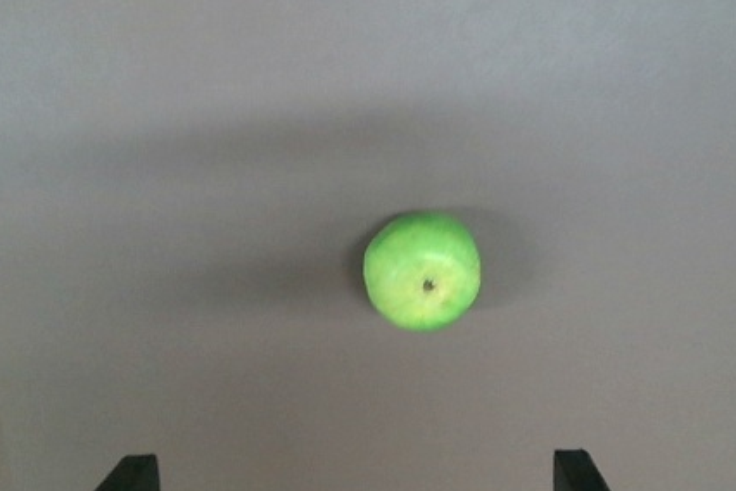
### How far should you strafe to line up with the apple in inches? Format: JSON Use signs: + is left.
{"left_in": -1.0}

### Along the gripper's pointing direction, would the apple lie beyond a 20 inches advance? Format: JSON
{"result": false}

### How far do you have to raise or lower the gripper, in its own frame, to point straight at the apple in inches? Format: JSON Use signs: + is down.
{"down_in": -0.1}

